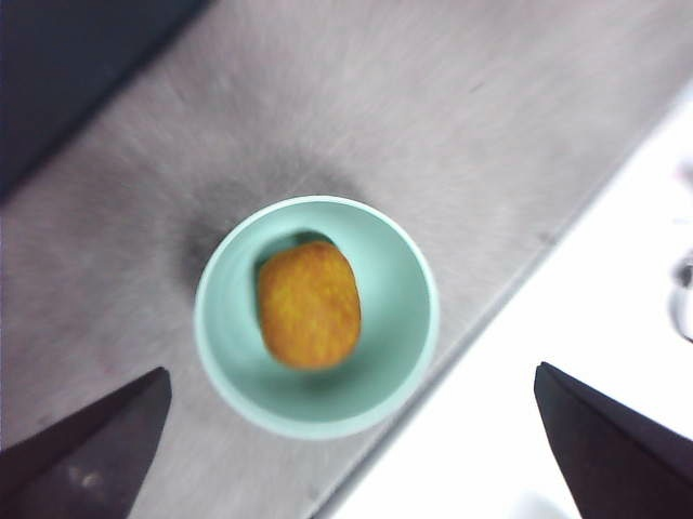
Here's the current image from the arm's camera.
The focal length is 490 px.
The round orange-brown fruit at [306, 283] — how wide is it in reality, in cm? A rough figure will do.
5
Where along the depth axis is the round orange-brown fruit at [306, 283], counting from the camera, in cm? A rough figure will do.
26
